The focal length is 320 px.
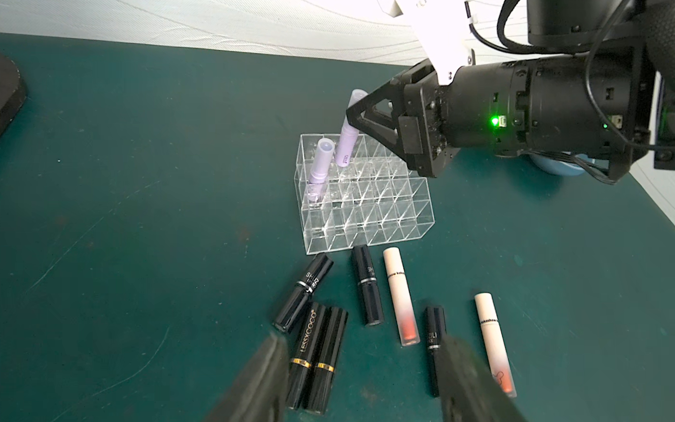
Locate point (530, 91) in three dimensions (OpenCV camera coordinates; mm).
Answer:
(111, -64, 169)

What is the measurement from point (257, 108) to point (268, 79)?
61 mm

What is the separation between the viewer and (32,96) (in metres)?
0.372

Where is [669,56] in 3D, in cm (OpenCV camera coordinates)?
(14.6, -6.3, 12.3)

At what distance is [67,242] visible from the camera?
30.9 cm

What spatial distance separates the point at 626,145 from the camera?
0.488ft

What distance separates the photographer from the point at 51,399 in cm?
26.0

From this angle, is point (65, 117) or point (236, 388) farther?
point (65, 117)

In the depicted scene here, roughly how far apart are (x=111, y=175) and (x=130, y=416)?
0.681 feet

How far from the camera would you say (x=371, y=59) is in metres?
0.561

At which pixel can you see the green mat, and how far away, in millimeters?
[109, 242], 317 millimeters

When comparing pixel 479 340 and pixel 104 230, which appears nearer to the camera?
pixel 104 230

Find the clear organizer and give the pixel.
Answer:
[367,218]

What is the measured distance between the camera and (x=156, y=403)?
27.0cm

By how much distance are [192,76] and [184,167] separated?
14.7cm

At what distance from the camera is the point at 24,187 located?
0.324m

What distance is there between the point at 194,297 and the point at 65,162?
19.0 centimetres

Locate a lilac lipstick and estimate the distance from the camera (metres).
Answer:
(347,140), 0.290 metres

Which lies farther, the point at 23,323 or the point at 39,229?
the point at 39,229

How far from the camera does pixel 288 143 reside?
419mm
